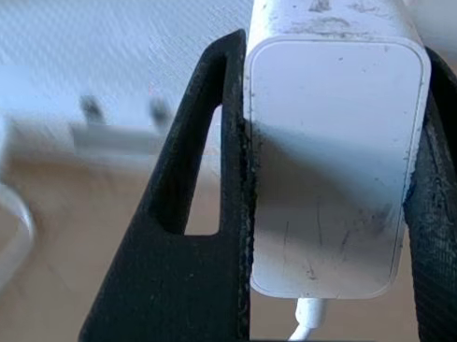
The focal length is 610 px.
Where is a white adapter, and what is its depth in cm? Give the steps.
Position in the image: (336, 64)
Opposite edges: (249, 121), (421, 124)
Apparent size = sqrt((421 - 249)^2 + (124 - 121)^2) = 172 px
True size ≈ 2.8 cm
Distance = focal length * true size / apparent size = 610 * 2.8 / 172 = 9.9 cm
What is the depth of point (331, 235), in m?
0.110
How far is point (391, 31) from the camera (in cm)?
9.5
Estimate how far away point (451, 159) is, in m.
0.099
